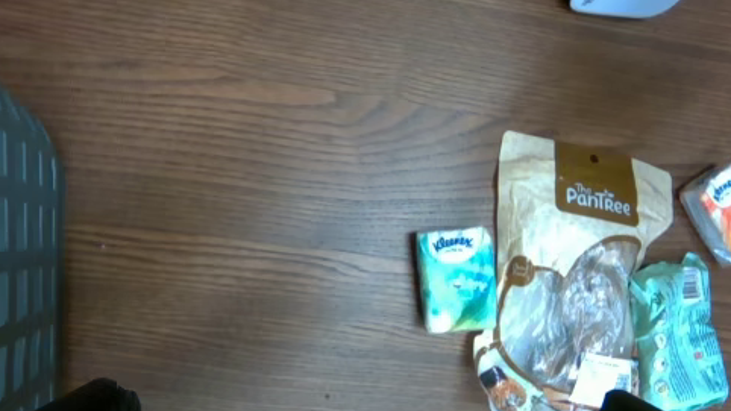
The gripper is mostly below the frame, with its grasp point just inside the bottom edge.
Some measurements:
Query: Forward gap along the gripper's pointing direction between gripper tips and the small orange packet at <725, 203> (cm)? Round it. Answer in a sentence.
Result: Depth-wise, along the approach, the small orange packet at <725, 203> lies in front of the fingers by 30 centimetres.
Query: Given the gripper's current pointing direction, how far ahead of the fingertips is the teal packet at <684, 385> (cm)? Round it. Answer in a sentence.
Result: Depth-wise, along the approach, the teal packet at <684, 385> lies in front of the fingers by 22 centimetres.
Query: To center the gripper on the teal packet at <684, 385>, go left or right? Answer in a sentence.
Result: With the gripper as reference, the teal packet at <684, 385> sits to the right.
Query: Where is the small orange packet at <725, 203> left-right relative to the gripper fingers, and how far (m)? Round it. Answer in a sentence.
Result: The sideways correction needed to align the end effector with the small orange packet at <725, 203> is 0.30 metres right.
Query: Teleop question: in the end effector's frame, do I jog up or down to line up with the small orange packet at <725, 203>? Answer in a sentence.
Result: In the gripper's own frame, the vertical direction toward the small orange packet at <725, 203> is down.
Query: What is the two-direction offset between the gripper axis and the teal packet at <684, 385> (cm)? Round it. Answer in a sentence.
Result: In the end effector's frame, pointing the fingers straight at the teal packet at <684, 385> calls for a shift of 26 centimetres right and 21 centimetres down.
